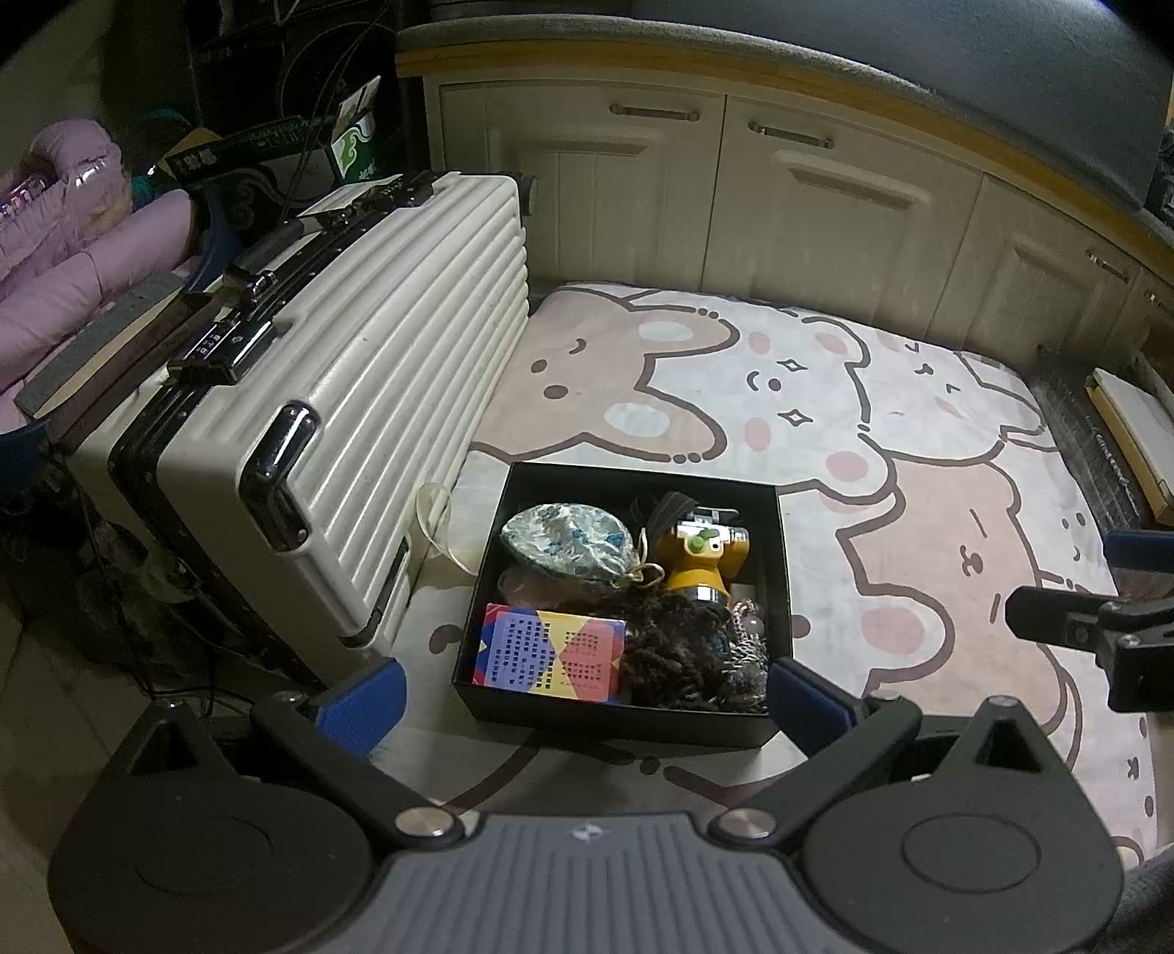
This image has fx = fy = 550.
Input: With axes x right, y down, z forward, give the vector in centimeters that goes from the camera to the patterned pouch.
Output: [-1.3, 0.4, 35.7]
